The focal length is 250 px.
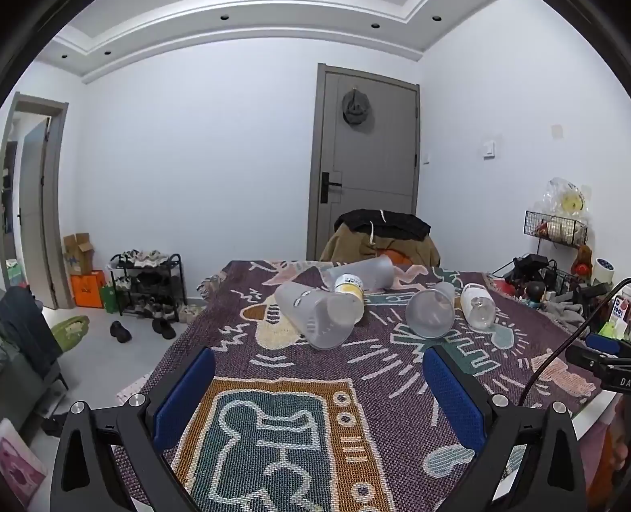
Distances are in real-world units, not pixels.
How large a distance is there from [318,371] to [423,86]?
2.291 metres

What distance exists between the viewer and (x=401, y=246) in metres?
1.232

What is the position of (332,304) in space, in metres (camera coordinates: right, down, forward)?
(0.024, 0.066, 0.337)

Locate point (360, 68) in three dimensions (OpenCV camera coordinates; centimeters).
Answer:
(36.0, -156.3, 160.4)

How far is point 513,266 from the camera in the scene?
0.921 metres

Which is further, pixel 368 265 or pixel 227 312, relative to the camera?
pixel 368 265

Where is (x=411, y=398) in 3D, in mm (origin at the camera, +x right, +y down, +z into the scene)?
(114, 166, 242)

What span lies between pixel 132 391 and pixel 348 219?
118.6cm

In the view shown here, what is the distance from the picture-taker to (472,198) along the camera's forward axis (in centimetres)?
124.0

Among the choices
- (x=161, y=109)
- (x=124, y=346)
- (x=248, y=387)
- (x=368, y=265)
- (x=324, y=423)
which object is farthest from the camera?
(x=161, y=109)

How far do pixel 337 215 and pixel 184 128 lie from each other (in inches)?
55.96

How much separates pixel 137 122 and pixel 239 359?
2.221 metres

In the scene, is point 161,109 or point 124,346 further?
point 161,109

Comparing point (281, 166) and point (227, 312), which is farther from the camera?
point (281, 166)

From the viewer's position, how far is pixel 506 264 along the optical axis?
0.966 m

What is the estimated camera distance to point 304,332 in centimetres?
33.4

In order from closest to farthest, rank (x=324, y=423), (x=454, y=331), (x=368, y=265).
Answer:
(x=324, y=423) < (x=454, y=331) < (x=368, y=265)

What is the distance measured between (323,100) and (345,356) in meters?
1.889

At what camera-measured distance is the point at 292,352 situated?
0.331 meters

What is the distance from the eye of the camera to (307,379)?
0.275m

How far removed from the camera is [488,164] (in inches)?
42.09

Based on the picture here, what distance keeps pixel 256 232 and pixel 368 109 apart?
4.208 feet

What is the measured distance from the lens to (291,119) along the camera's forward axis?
1.673 meters
